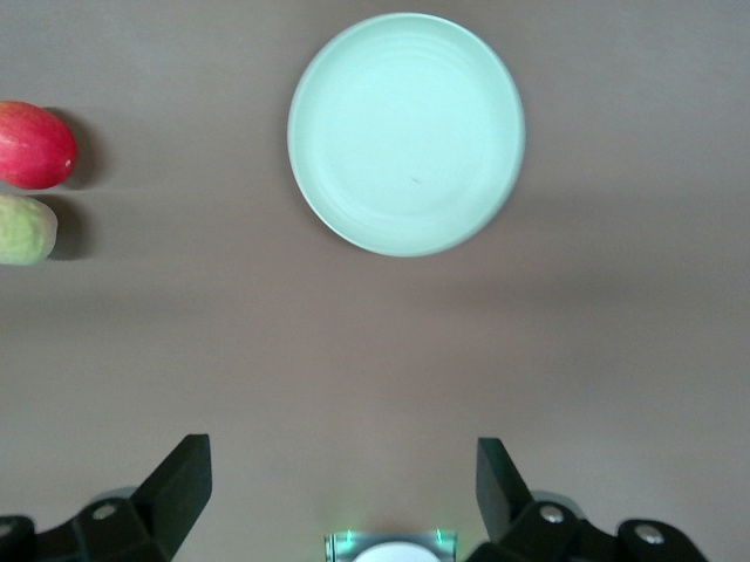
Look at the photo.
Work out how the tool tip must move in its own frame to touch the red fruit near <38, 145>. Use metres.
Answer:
0.290 to the left, 0.154 up, 0.259 forward
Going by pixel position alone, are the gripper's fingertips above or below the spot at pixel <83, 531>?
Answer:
above
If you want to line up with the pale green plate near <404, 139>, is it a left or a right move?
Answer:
right
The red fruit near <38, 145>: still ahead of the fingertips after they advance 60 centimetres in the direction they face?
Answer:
nope
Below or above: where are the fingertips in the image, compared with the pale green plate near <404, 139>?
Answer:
below
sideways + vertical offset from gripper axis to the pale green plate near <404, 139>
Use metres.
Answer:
0.041 to the right, 0.169 up
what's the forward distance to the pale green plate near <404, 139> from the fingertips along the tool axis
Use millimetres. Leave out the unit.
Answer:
317
